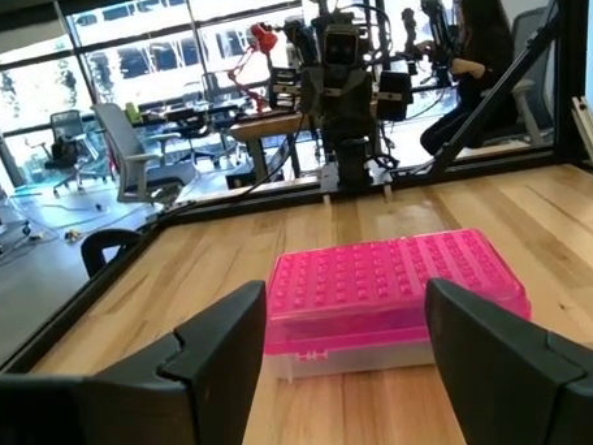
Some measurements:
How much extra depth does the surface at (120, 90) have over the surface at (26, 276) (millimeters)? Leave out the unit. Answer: 749
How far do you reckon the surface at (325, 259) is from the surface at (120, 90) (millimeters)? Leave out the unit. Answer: 4122
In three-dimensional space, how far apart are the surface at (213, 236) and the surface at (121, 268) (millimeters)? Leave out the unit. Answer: 152
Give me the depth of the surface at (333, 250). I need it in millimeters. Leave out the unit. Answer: 413
